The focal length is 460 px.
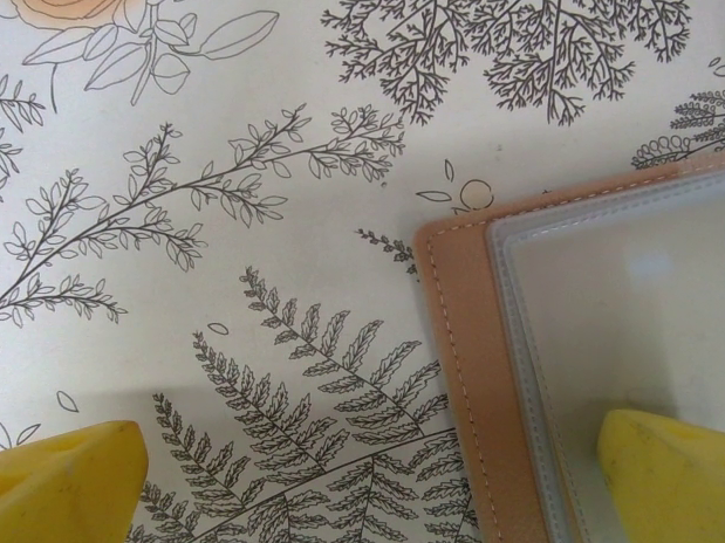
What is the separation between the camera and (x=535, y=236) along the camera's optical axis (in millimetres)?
101

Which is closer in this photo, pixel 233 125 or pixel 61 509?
pixel 61 509

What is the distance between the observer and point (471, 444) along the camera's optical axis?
10.3 cm

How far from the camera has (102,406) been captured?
0.11m

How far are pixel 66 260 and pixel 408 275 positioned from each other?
0.08m

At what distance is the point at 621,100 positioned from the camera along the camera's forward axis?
0.336 ft

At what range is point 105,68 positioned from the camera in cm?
11.1

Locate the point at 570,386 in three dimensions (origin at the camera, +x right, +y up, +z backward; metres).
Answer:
(0.046, -0.026, -0.100)

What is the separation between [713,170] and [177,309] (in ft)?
0.41

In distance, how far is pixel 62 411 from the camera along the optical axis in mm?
112

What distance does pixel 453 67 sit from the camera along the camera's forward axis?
0.344ft

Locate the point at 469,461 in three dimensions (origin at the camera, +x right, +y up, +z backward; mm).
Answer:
(24, -43, -103)

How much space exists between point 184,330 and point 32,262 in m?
0.04

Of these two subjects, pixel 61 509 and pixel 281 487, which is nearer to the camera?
pixel 61 509

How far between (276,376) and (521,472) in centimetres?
5.9

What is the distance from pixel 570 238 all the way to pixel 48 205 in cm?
12.5

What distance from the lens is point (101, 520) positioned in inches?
3.18

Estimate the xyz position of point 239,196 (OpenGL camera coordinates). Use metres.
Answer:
(-0.029, 0.018, -0.108)

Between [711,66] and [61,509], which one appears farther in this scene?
[711,66]

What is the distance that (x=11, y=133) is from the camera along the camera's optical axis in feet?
0.37

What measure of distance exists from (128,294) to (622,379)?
0.383ft
